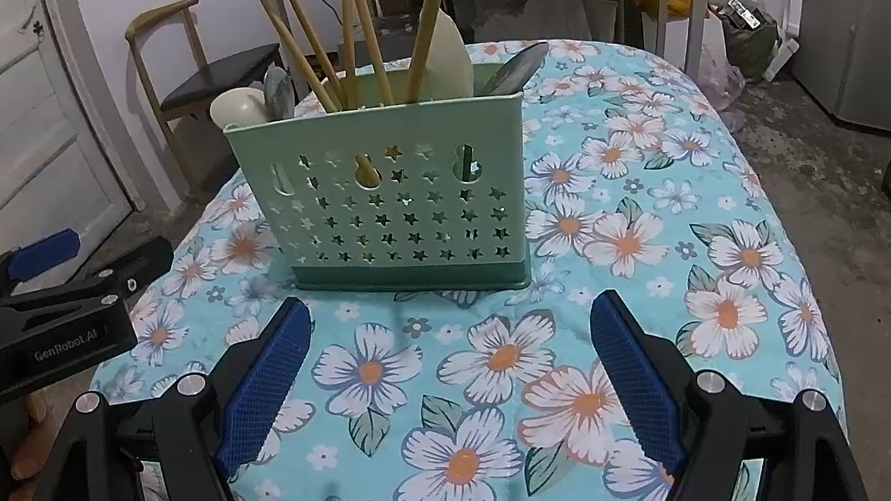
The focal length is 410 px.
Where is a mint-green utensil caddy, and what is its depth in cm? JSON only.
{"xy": [431, 226], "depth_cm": 26.0}
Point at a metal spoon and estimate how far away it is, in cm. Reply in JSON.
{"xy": [513, 76], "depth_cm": 21.5}
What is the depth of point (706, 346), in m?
0.210
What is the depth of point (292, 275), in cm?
31.9
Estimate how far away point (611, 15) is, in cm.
126.5
